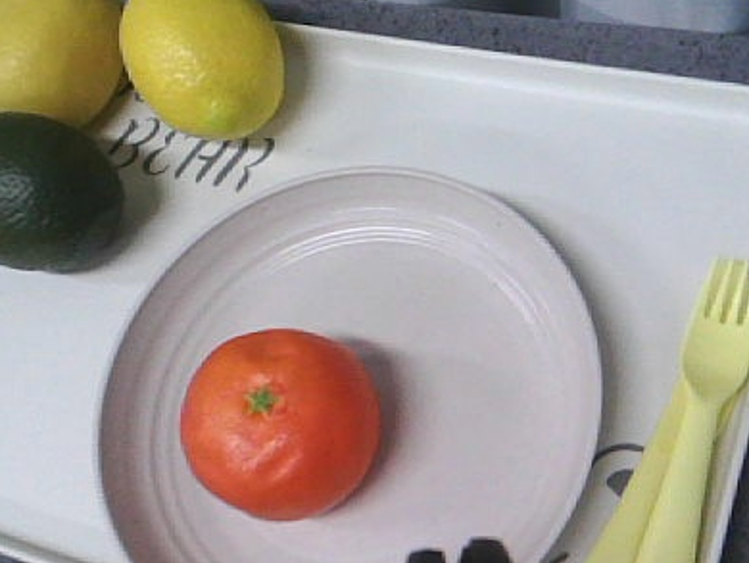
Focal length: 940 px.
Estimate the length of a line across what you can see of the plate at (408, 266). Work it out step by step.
Actual size ≈ 19.8 cm
Edge pixels: (115, 526), (579, 290)
Size in pixels = √((579 − 115)² + (526 − 290)²) = 521 px
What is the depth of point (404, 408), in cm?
37.9
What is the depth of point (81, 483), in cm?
39.6
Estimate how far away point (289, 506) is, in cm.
33.3
